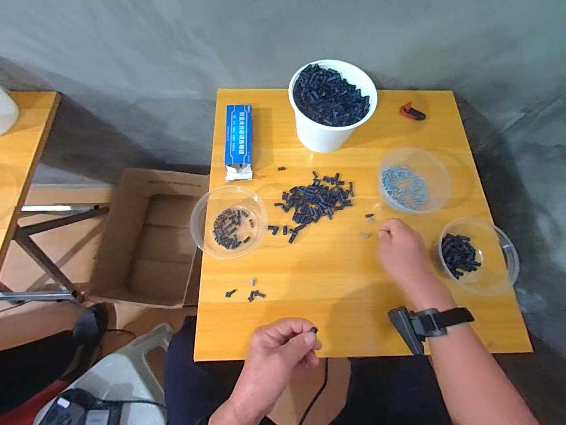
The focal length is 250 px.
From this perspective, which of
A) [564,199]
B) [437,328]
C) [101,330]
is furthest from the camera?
[101,330]

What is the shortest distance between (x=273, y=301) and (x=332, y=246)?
0.504ft

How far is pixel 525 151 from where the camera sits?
0.708 m

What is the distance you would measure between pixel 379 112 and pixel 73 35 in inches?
26.53

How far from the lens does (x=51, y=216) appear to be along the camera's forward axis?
1.017 metres

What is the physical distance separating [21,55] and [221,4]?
0.463m

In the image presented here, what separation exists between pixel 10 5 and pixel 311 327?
0.759 metres

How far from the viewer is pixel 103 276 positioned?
2.706ft

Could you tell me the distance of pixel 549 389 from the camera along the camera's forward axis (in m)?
0.697

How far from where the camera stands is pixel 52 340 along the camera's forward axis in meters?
0.687

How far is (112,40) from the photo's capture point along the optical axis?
507 mm

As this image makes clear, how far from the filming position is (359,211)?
0.519 metres

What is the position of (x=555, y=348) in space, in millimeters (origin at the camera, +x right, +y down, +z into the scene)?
(729, 365, 666)

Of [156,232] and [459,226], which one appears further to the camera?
[156,232]

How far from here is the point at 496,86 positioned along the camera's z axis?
24.14 inches

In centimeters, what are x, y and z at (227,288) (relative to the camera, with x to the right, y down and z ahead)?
(-10.4, 14.3, 46.7)

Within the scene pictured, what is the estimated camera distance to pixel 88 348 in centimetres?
84.1

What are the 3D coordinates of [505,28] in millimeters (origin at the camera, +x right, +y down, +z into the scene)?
(442, -364, 494)

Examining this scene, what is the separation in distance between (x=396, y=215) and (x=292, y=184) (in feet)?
0.738

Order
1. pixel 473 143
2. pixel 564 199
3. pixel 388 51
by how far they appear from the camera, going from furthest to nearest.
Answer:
pixel 473 143 > pixel 564 199 > pixel 388 51

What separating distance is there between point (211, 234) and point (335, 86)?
1.291 ft

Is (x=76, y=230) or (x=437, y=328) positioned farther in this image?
(x=76, y=230)

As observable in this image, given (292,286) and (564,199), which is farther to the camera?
(564,199)
